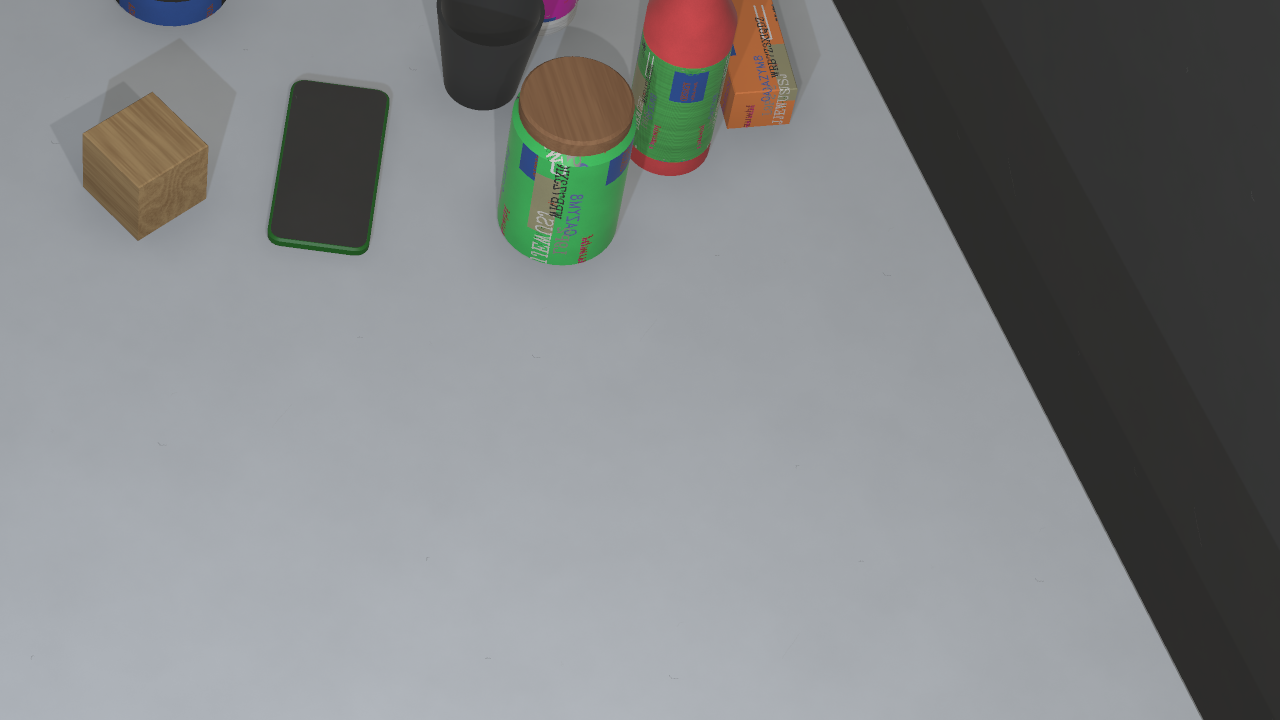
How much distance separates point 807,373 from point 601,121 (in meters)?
0.22

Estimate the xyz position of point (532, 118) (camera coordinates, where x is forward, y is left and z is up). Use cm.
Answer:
(232.0, 6.9, 15.5)

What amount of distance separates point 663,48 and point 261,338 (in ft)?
1.07

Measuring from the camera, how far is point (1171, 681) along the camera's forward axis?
90.06 inches

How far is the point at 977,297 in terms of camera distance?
96.38 inches

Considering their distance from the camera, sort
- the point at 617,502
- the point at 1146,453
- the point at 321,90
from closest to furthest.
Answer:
the point at 617,502 → the point at 321,90 → the point at 1146,453

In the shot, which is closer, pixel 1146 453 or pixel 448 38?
pixel 448 38

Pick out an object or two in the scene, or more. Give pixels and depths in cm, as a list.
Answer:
- cup (486, 48): 242.0 cm
- jar (566, 160): 232.6 cm

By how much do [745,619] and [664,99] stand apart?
0.37m

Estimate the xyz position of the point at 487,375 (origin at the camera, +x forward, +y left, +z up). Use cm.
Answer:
(235.9, 10.0, -1.0)

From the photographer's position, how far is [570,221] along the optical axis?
2373mm

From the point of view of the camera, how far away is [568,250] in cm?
239.9

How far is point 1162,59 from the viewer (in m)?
2.55

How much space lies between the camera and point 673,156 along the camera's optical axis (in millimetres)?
2458

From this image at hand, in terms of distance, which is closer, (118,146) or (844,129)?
(118,146)

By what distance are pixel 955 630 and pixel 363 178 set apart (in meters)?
0.51

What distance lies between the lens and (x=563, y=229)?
93.71 inches

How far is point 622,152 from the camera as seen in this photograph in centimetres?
233.9
